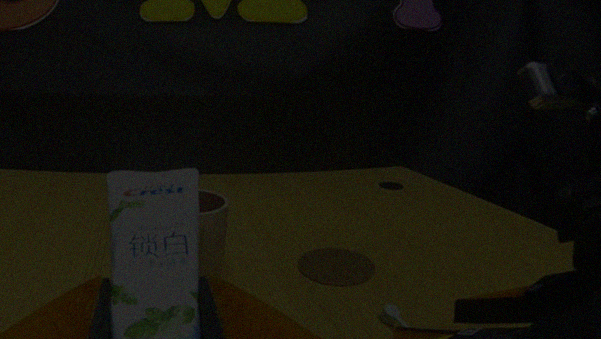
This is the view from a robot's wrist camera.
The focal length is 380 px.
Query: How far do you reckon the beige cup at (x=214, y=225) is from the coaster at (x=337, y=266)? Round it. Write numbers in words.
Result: seventeen centimetres
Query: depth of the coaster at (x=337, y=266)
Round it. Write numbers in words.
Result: forty-one centimetres
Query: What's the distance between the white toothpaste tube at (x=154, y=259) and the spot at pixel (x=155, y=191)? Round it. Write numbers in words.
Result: three centimetres
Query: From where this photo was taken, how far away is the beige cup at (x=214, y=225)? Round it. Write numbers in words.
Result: thirty-one centimetres
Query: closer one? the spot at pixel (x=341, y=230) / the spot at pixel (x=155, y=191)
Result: the spot at pixel (x=155, y=191)
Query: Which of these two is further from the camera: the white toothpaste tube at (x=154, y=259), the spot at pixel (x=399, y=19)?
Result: the spot at pixel (x=399, y=19)
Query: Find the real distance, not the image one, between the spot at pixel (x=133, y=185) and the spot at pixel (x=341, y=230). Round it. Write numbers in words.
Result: forty-two centimetres
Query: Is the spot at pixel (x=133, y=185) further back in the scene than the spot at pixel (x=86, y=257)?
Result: no
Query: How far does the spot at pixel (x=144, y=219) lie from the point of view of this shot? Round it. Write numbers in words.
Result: twelve centimetres
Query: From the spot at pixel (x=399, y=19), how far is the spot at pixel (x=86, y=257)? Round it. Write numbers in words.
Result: seventy-eight centimetres
